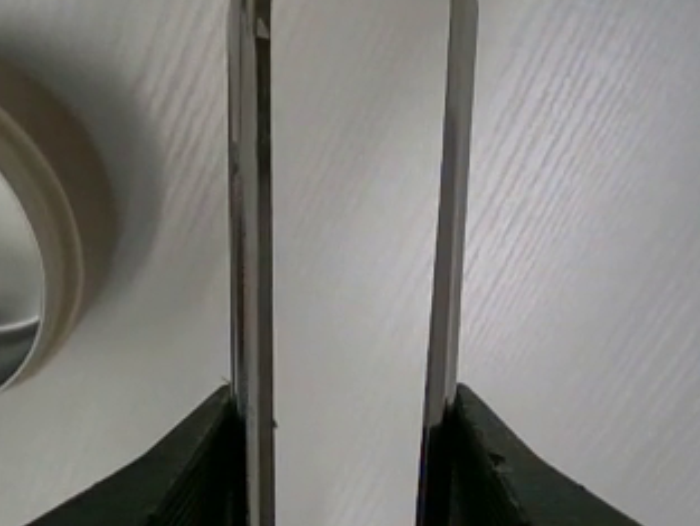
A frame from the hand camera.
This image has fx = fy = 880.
Query: Please verify whether the lens is less than 12 cm from the spot at pixel (x=481, y=36). (yes/no)
Result: No.
Query: Estimate the camera's range to the spot at pixel (x=14, y=151). Tell me briefly.
Result: Approximately 25.4 cm.
Query: dist the spot at pixel (x=687, y=137) to the spot at pixel (x=564, y=464)? Tell me briefly.
Result: It's about 12.9 cm.
Query: What's the range from the camera to the spot at pixel (x=564, y=464)? Tell me briefly.
Result: It's about 32.6 cm away.
Query: Roughly how far is the spot at pixel (x=374, y=128) from the spot at pixel (x=680, y=113) in the actual scene? Tell me briefly.
Result: The distance is about 9.5 cm.
Query: depth from camera for the spot at pixel (x=23, y=72)
Tell me briefly.
Result: Somewhere near 28.7 cm.
Query: What distance is there between the spot at pixel (x=14, y=151) and the spot at pixel (x=481, y=36)? Tell me briefly.
Result: Roughly 14.2 cm in a straight line.
